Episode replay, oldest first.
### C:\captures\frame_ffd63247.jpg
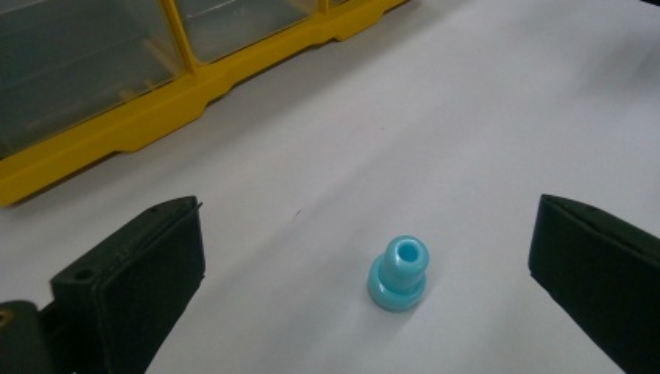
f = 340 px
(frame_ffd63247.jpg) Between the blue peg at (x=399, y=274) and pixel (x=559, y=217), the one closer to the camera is pixel (x=559, y=217).
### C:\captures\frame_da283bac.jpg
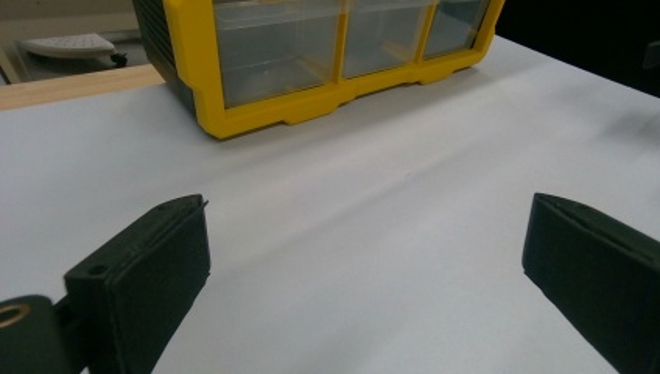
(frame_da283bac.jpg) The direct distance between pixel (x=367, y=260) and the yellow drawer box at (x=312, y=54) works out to 0.188 m.
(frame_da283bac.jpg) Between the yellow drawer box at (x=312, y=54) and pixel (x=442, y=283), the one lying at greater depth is the yellow drawer box at (x=312, y=54).
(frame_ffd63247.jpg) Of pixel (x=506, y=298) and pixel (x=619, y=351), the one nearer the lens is pixel (x=619, y=351).
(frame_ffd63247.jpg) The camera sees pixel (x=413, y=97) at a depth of 0.252 m.
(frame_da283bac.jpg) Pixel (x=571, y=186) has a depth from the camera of 0.292 m.
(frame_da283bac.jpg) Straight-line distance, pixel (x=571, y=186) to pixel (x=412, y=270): 0.188 m.
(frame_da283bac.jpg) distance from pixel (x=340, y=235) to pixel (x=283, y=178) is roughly 0.067 m
